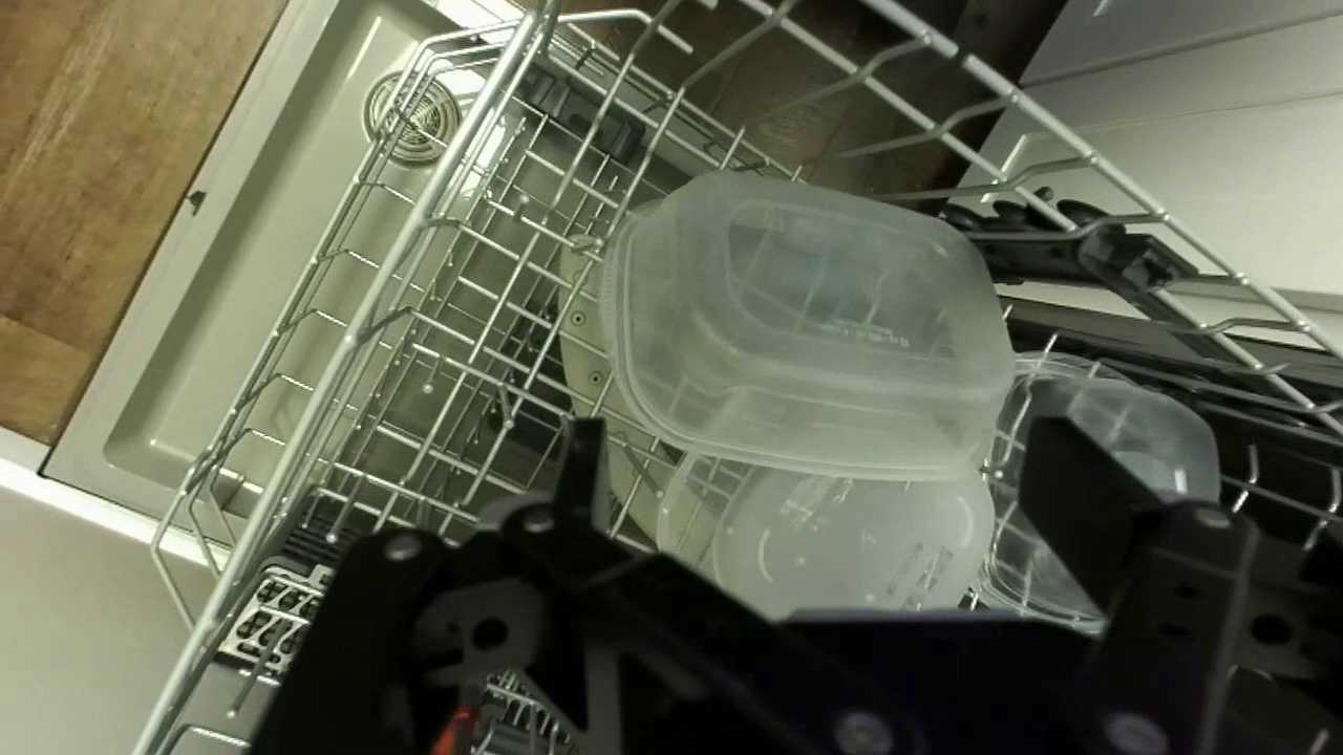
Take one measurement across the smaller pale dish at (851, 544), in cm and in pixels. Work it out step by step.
Physical span ≈ 17.5 cm
Opposite edges: (655, 531), (986, 552)
Apparent span = √((986 - 655)² + (552 - 531)²) = 332 px
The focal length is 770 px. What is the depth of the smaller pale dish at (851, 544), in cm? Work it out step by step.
Depth = focal length · physical span / apparent span = 770 · 17.5 / 332 = 40.6 cm
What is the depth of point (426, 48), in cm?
69.8
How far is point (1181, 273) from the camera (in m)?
0.322
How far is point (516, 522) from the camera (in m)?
0.114
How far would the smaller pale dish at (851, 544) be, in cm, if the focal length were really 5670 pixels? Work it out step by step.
Depth = focal length · physical span / apparent span = 5670 · 17.5 / 332 = 298.9 cm
